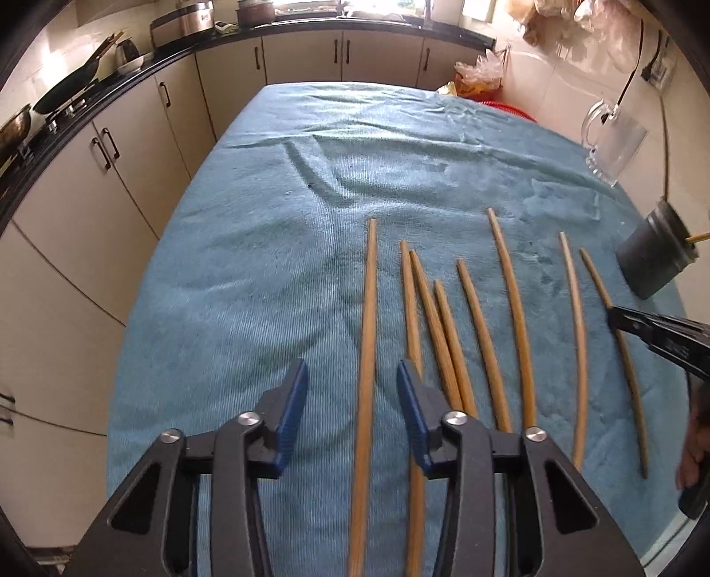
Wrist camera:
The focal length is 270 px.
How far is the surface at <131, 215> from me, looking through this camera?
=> 70.2 cm.
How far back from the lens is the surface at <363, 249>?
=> 17.7 cm.
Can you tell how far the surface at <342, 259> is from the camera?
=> 17.2 cm.
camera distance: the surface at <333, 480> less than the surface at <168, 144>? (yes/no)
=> Yes.
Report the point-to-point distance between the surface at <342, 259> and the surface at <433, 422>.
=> 11.8 cm.
